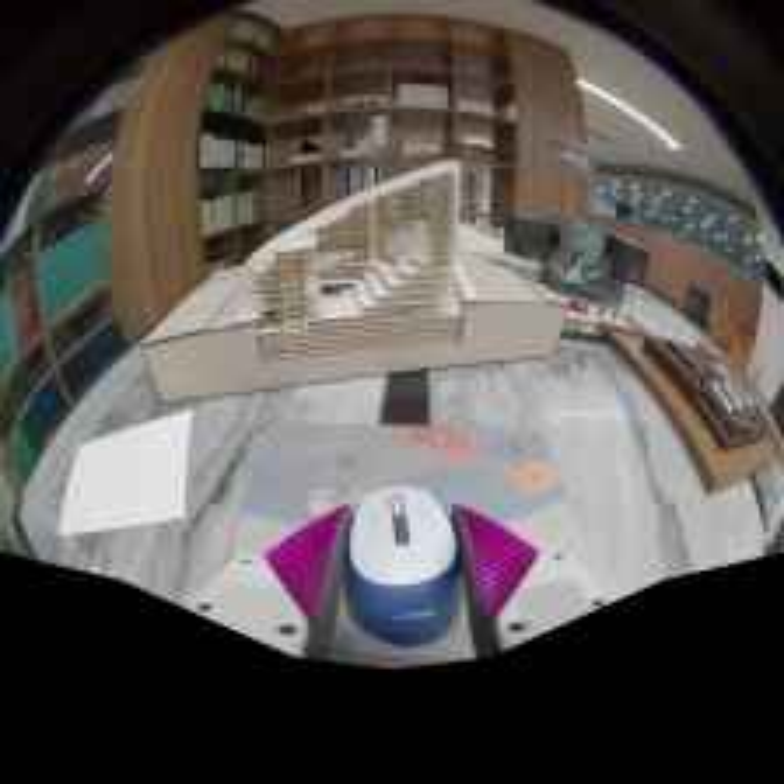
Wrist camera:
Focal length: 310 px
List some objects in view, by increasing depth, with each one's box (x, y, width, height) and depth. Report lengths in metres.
floral mouse pad: [231, 424, 361, 241], 0.237 m
white architectural model: [144, 161, 423, 241], 0.325 m
black computer monitor: [606, 234, 45, 50], 0.453 m
black computer monitor: [504, 217, 56, 45], 0.567 m

